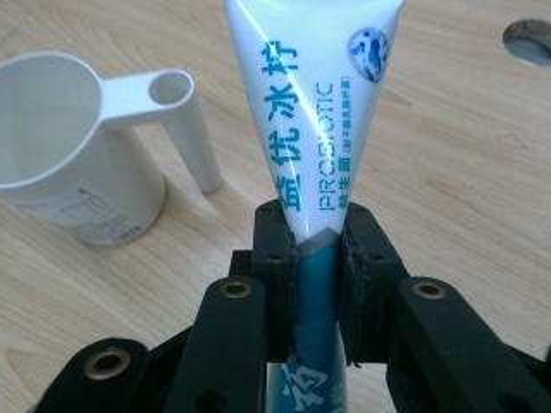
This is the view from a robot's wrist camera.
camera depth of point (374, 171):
26 centimetres
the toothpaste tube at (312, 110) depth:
8 centimetres
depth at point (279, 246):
8 centimetres
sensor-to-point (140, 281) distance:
23 centimetres
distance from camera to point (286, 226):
9 centimetres
